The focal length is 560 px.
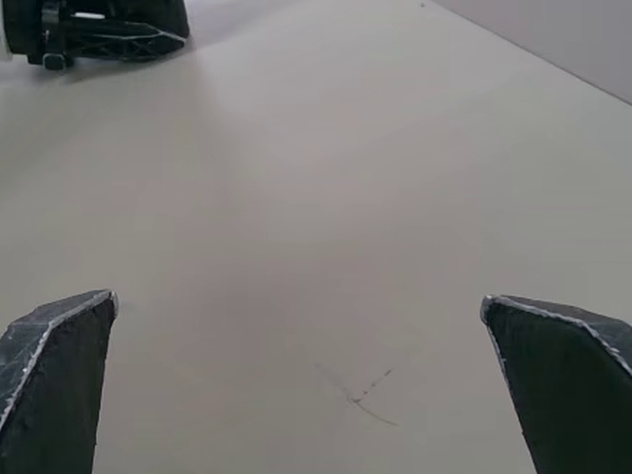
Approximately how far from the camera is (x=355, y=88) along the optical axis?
1.133ft

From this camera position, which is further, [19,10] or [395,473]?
[19,10]

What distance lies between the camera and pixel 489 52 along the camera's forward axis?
36.8 centimetres

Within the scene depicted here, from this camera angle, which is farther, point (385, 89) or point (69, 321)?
point (385, 89)

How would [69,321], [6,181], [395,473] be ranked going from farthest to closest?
1. [6,181]
2. [395,473]
3. [69,321]

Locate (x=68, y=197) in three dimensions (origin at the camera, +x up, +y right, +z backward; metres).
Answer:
(0.021, -0.130, -0.287)

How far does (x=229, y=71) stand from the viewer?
365mm

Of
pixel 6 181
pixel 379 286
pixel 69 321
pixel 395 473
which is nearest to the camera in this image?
pixel 69 321

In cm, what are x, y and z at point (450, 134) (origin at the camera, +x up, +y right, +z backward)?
(5.5, 7.1, -31.3)

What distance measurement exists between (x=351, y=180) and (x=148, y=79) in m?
0.164

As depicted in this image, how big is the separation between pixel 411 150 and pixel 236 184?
9.4 centimetres

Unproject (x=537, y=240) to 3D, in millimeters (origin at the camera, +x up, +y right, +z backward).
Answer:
(-2, 97, -258)

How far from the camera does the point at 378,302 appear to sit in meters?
0.237

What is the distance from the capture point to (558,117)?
1.053 feet

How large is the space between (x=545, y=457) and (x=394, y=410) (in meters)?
0.118

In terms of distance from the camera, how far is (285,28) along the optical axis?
401mm

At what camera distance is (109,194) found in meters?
0.288

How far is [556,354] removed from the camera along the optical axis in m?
0.086

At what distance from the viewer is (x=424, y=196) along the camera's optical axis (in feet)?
0.918

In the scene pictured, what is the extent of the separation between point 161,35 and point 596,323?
353mm

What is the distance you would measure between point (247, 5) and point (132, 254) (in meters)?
0.253

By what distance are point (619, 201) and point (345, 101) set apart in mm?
152

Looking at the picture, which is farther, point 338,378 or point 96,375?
point 338,378
